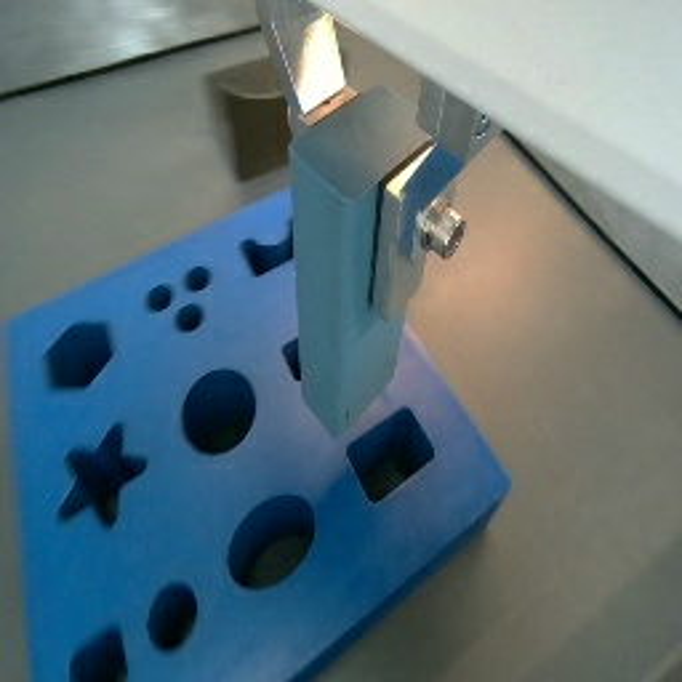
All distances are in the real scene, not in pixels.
How far from the spot at pixel <275, 294> is the spot at pixel <355, 238>? Reply in plain English. 16.2 cm
Between the spot at pixel <158, 411> and the spot at pixel <459, 419>, what's the distance? Reply in plain English. It's about 17.1 cm.
How far does the camera sit from the spot at pixel <158, 411>? Reply in plain English. It's roughly 23.8 cm from the lens.
Checking: how far is the spot at pixel <283, 318> from my camera right now? Reply in plain English. 27.0 cm.
Camera distance of the spot at pixel <376, 432>? Reply in plain English. I'd say 24.0 cm.
